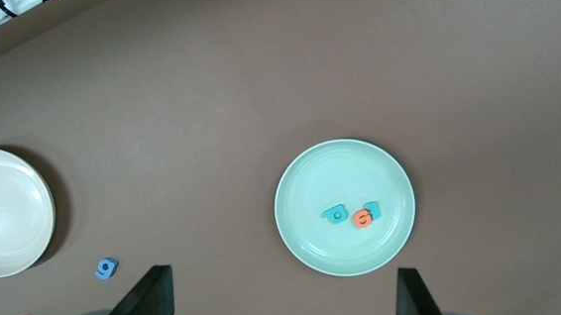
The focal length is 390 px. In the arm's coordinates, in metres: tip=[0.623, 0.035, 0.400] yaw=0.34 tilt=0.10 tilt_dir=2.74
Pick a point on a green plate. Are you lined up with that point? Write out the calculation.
Green plate: at (321, 245)
Spot straight below the gripper: (323, 164)
Gap right in the image ≈ -0.004 m
Gap up in the image ≈ -0.120 m
Image right, in the arm's axes = (cos(yaw), sin(yaw)) = (cos(0.34), sin(0.34)) = (0.943, 0.333)
Image up, in the arm's axes = (-sin(yaw), cos(yaw)) = (-0.333, 0.943)
Move = gap right × image right + gap up × image up = -0.004 × (0.943, 0.333) + (-0.120) × (-0.333, 0.943) = (0.036, -0.114) m
Goal = tip + move = (0.623, 0.035) + (0.036, -0.114) = (0.659, -0.079) m
Distance to move = √(0.036² + (-0.114)²) = 0.120 m
Lined up (within 0.02 m)? 0.120 ≥ 0.02, so no
